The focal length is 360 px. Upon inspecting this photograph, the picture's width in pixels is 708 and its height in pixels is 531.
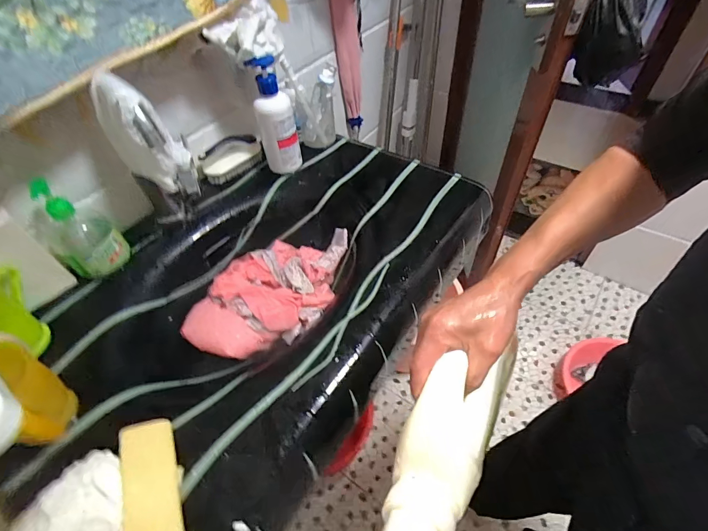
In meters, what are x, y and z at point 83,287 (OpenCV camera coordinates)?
(-0.441, 0.036, 0.586)

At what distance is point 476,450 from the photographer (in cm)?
33.2

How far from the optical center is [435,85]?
1.40m

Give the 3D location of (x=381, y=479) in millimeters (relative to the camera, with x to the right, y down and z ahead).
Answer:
(82, 640, 1078)

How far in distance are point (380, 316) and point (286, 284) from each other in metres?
0.18

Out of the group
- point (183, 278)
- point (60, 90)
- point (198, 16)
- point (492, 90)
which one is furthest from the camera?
point (492, 90)

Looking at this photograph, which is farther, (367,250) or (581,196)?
(367,250)

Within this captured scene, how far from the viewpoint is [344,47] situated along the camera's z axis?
1.01 m

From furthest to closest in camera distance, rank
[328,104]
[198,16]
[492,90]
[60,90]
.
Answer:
[492,90] > [328,104] > [198,16] > [60,90]

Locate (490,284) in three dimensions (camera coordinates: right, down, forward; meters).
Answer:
(0.134, 0.019, 0.354)

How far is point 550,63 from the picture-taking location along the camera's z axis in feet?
2.25

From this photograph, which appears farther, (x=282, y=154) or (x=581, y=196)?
(x=282, y=154)

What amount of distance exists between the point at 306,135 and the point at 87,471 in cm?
67.8

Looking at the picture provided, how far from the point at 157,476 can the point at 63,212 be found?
399mm

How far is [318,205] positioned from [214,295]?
270mm

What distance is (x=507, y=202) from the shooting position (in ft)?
3.06

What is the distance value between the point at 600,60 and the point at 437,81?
819 millimetres

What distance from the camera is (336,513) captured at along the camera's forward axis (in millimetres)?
1027

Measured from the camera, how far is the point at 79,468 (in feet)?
1.27

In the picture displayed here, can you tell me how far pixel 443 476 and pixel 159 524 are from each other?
294 millimetres

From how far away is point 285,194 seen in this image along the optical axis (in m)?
0.75

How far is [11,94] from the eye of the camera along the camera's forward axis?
419 millimetres

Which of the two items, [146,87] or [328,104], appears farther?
[328,104]
